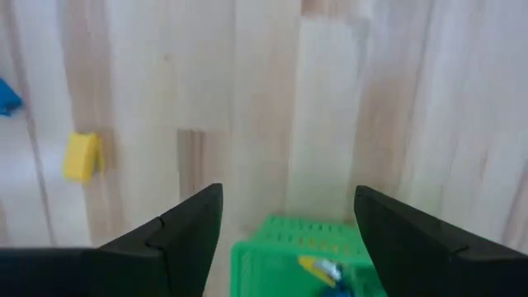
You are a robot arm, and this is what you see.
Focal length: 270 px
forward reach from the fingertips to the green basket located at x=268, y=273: 7.5 centimetres
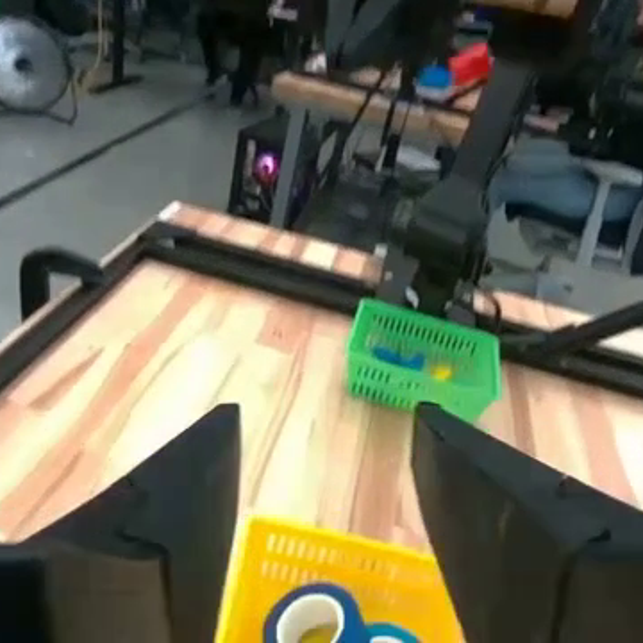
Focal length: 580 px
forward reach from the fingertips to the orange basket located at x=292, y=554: 21.6 centimetres
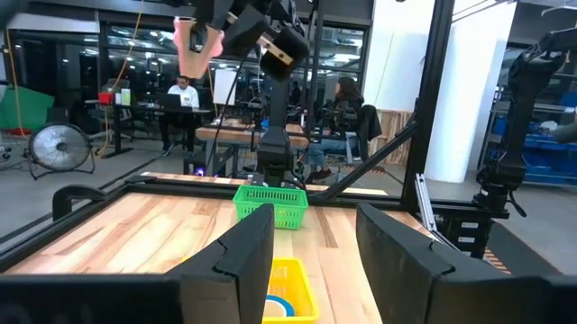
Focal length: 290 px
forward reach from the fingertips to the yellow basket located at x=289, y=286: 21.1 centimetres
